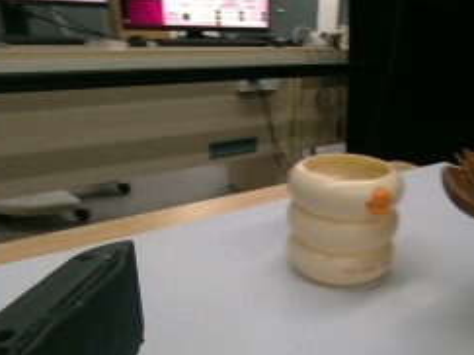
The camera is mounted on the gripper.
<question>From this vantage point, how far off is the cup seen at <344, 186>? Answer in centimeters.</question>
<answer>about 33.8 cm</answer>
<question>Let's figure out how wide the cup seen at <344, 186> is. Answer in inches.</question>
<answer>about 3.7 in</answer>
